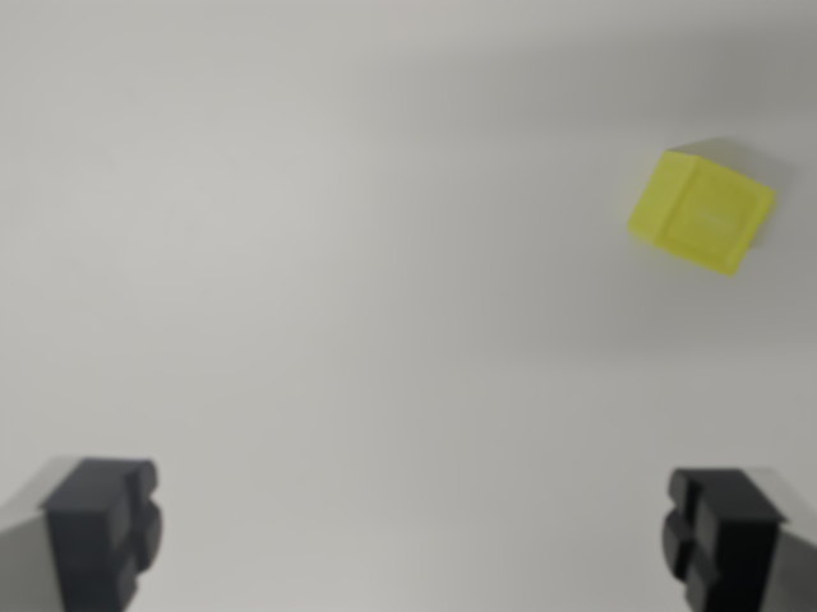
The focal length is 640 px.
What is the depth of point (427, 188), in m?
0.425
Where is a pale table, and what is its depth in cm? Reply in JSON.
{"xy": [319, 255], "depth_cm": 44.0}
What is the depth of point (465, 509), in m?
0.494
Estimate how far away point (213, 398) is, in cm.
47.3
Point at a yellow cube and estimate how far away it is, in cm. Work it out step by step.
Pixel: (702, 211)
Edges: (647, 186), (755, 237)
Span in the image = sqrt((755 - 647)**2 + (237 - 186)**2) = 119 px
Actual span ~ 6.9 cm
Distance = focal length * actual span / span in the image = 640 * 6.9 / 119 = 37.1 cm
